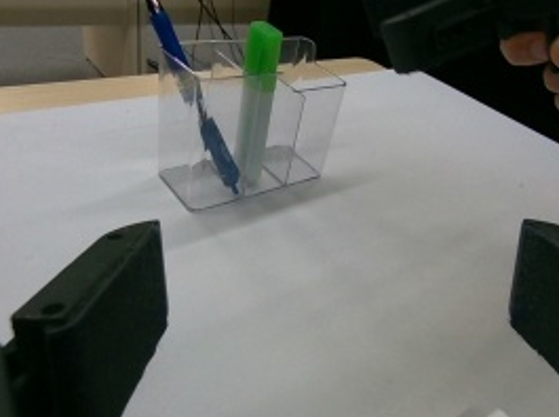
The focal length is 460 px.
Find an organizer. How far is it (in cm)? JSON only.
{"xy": [218, 102], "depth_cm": 28.4}
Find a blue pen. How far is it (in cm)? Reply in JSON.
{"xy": [216, 144], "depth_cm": 30.5}
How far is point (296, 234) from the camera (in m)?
0.334
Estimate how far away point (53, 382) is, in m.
0.065
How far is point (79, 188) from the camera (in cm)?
32.7
